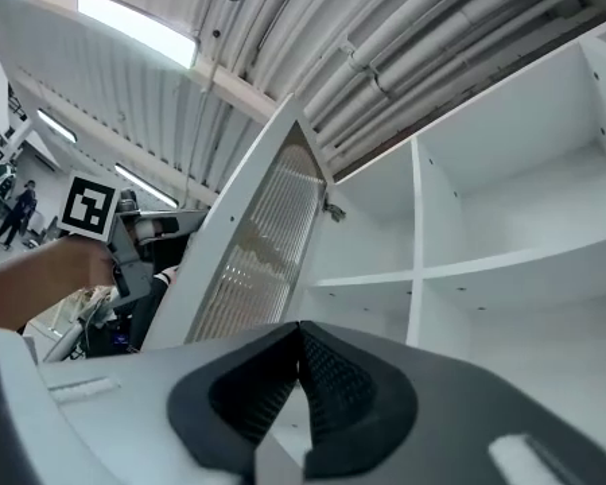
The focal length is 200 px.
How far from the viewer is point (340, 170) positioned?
139.7 cm

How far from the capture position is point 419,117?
0.88 metres

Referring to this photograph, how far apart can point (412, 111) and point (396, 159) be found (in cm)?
70.6

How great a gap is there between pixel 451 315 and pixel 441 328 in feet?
0.14

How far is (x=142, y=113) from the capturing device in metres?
1.83

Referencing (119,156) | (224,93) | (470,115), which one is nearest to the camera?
(470,115)

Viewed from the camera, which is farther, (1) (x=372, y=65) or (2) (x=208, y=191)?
(2) (x=208, y=191)

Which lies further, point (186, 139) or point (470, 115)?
point (186, 139)

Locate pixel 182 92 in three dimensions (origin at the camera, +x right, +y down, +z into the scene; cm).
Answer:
(-117.0, -142.6, 149.4)

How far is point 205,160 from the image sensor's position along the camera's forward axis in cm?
238.3

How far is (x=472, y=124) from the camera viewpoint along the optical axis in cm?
30.8

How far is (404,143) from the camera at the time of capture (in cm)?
41.5

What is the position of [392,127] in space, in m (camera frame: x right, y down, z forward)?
(0.506, -0.640, 0.987)

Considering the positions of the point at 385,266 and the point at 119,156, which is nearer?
the point at 385,266

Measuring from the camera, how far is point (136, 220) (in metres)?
0.20

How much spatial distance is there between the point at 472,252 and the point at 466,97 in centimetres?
77.6

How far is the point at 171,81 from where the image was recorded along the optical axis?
4.568 feet

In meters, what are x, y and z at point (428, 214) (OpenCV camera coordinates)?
(0.220, -0.045, 0.321)

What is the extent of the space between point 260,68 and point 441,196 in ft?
5.04

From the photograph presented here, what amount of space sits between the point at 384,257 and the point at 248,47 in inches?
62.17

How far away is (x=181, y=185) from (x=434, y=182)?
3383mm

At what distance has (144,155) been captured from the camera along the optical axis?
2.52 meters

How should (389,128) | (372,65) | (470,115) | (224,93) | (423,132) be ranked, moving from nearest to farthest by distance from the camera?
(470,115)
(423,132)
(372,65)
(389,128)
(224,93)
